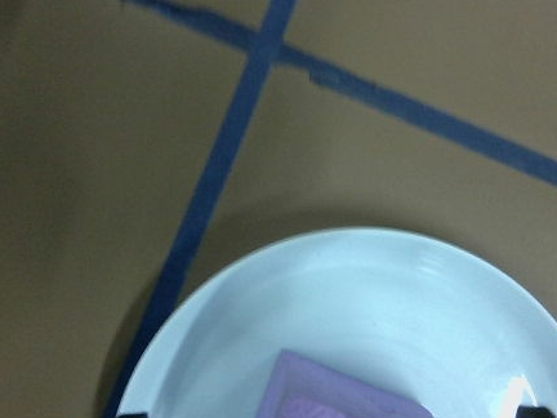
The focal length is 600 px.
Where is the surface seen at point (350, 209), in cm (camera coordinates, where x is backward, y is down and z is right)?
(-23.9, 0.0, 2.9)

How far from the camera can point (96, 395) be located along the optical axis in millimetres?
237

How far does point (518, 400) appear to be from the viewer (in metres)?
0.235

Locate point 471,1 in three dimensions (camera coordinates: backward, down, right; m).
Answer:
(-0.241, -0.084, 0.078)

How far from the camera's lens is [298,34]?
240 mm

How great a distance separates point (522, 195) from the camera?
0.790ft

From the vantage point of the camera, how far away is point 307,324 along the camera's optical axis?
0.235 meters

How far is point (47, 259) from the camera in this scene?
23.7cm

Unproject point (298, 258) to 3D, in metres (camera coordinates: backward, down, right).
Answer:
(-0.232, 0.019, 0.008)

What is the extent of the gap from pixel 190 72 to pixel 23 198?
82 mm

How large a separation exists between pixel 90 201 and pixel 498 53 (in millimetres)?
175

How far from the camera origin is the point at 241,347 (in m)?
0.234

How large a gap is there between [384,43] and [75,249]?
5.86 inches

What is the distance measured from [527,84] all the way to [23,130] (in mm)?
204

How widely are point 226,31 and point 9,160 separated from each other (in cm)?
10.0

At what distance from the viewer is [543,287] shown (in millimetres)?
241

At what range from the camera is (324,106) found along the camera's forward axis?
0.240m

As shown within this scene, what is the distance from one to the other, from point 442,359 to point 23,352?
16.5 centimetres
